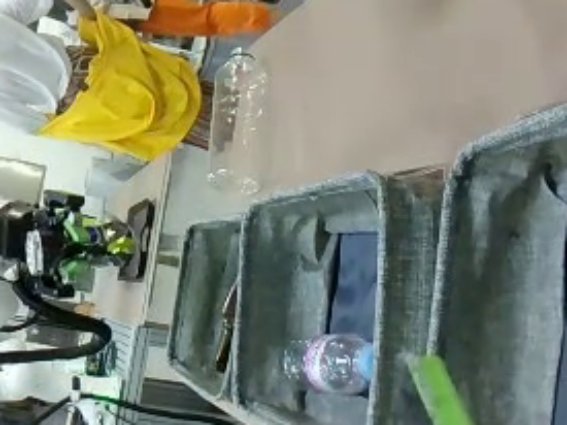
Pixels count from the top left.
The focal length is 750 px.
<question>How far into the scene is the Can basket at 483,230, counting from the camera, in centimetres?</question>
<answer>It's about 48.6 centimetres away.</answer>
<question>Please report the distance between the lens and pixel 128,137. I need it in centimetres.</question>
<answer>Looks like 264.3 centimetres.</answer>
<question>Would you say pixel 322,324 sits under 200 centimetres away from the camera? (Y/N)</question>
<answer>Y</answer>
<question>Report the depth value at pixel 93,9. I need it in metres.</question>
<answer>I'd estimate 2.610 metres.</answer>
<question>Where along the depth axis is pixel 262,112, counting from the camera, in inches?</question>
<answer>Roughly 44.9 inches.</answer>
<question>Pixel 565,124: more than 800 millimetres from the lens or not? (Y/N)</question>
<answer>N</answer>
